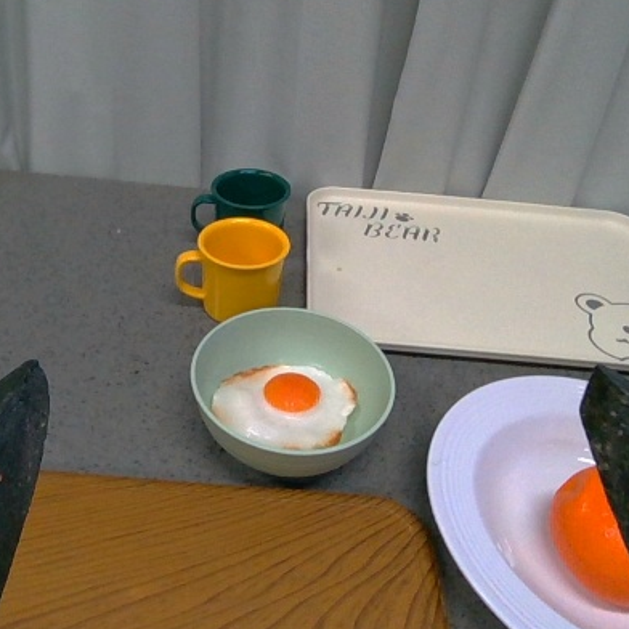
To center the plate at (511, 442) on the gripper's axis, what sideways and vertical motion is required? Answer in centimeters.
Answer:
right by 16.8 centimeters and down by 25.3 centimeters
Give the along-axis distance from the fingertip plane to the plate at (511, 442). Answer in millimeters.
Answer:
238 millimeters
